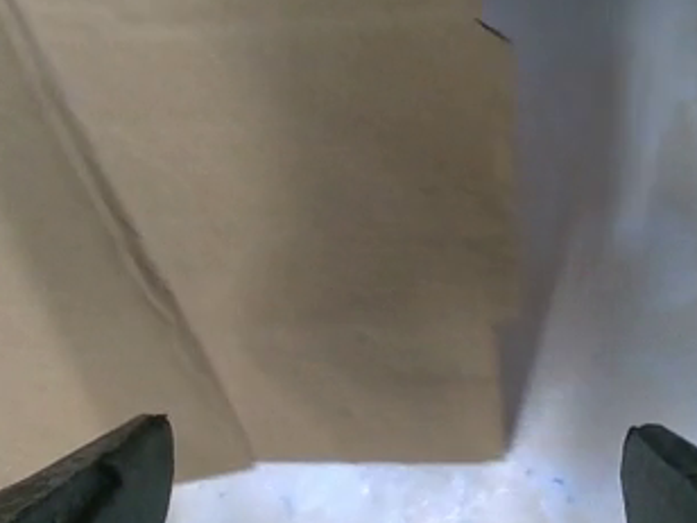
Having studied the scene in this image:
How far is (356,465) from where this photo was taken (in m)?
0.210

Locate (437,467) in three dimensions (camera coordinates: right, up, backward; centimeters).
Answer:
(2.1, -4.8, -20.3)

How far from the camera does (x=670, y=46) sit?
18.3 cm

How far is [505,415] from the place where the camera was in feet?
0.646

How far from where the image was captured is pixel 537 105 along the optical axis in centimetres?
19.3

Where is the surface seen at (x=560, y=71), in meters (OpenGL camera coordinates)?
(0.045, 0.040, -0.191)

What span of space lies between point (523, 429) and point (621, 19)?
0.297ft

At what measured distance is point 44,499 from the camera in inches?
4.18

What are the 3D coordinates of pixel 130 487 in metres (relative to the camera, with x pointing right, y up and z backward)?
(-0.032, -0.033, -0.129)

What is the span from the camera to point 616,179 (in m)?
0.187

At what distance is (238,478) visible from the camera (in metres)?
0.220

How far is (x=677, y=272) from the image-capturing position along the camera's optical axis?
184 millimetres

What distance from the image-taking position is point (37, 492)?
10.8 centimetres

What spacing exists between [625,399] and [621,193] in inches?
1.76
